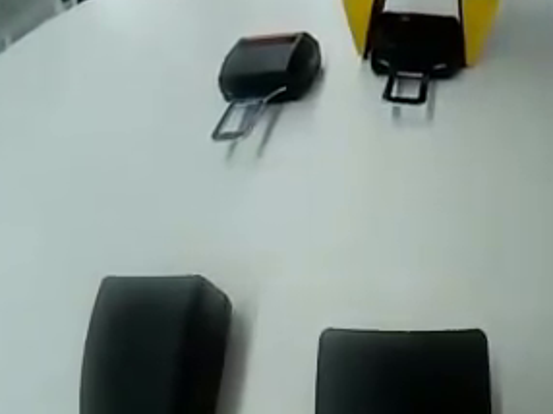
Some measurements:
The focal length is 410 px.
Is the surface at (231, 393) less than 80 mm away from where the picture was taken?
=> No
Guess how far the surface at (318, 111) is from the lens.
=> 210 mm
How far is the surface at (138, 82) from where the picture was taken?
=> 285 mm
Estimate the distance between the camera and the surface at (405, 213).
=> 159 mm
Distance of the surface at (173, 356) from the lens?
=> 119 mm
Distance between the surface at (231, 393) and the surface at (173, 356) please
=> 28 mm
